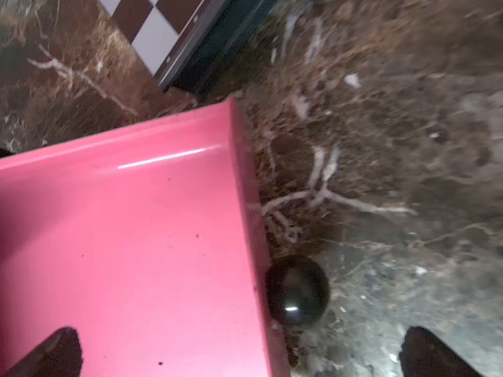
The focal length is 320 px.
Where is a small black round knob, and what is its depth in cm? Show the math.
Position in the image: (298, 281)
Edges: (268, 294), (329, 286)
Span in pixels = sqrt((329 - 268)^2 + (294 - 286)^2) = 62 px
True span: about 2.7 cm
Distance from the camera = focal length * true span / span in pixels = 320 * 2.7 / 62 = 13.9 cm
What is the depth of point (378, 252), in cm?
16.8
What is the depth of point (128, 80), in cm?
25.9
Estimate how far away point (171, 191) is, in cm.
18.2
